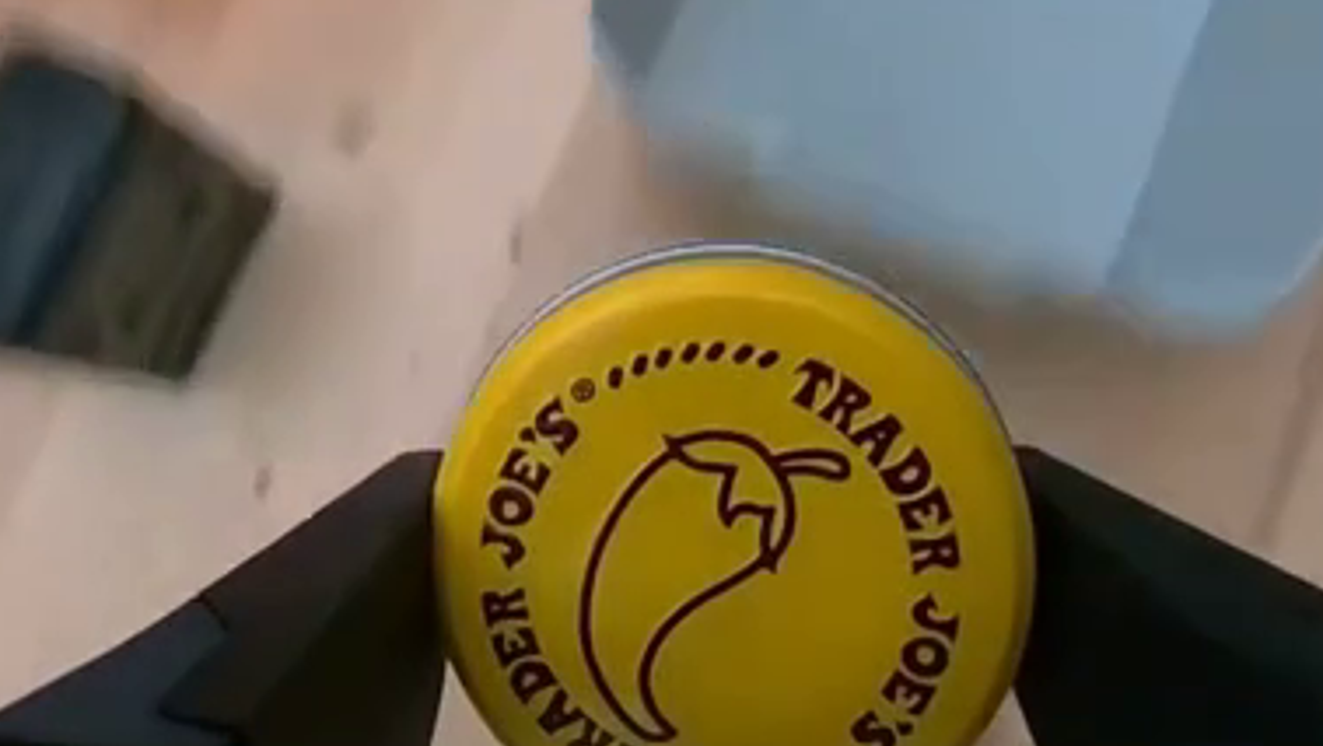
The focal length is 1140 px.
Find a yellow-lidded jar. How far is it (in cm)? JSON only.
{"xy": [736, 541], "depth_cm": 8.5}
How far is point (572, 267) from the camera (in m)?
0.28
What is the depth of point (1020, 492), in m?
0.09
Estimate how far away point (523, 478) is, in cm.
8.7
